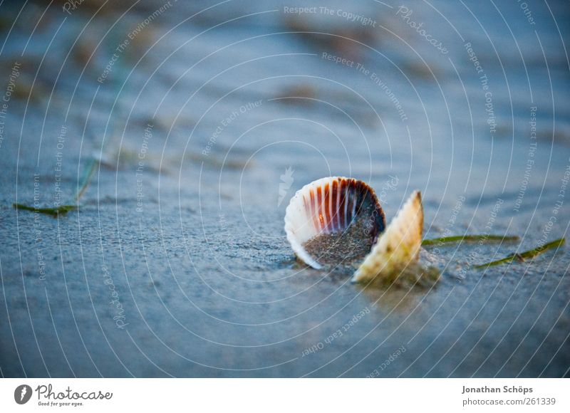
(1) Of the two, the yellow shell fragment and the point at (287, 151), which one is farther back? Reply in plain English.
Solution: Given the yellow shell fragment and the point at (287, 151), the farther one from the lens is the point at (287, 151).
(2) Does the seashell near (333, 221) sit beyond the 20 inches mark from the camera? Reply YES or NO.
Solution: NO.
(3) Work out how far the seaweed near (469, 239) is from the camera's viewpoint. Reply in plain English.
Solution: Measured from the camera, the seaweed near (469, 239) is 10.6 inches away.
(4) the depth at the point at (207, 241)? Reply in plain English.
Solution: The distance between the lens and the point at (207, 241) is 10.4 inches.
(5) From where this photo was taken, how far away is the point at (144, 337)? Reply in plain English.
Solution: From the lens, the point at (144, 337) is about 9.2 inches away.
(6) I want to know how far the point at (329, 280) is from the camera. Reply in plain English.
Solution: The point at (329, 280) appears at a camera distance of 9.6 inches.
